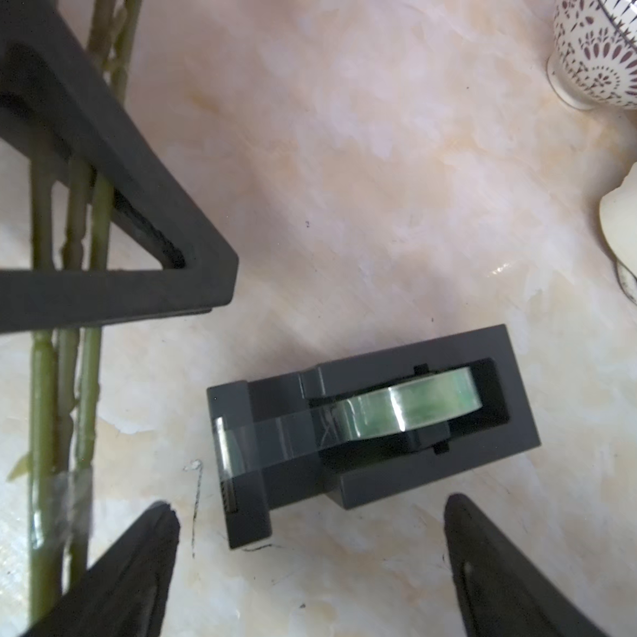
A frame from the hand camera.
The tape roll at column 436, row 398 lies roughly 2.0 in from the fingertips.
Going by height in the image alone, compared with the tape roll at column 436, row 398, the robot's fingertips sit lower.
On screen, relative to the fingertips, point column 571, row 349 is higher.
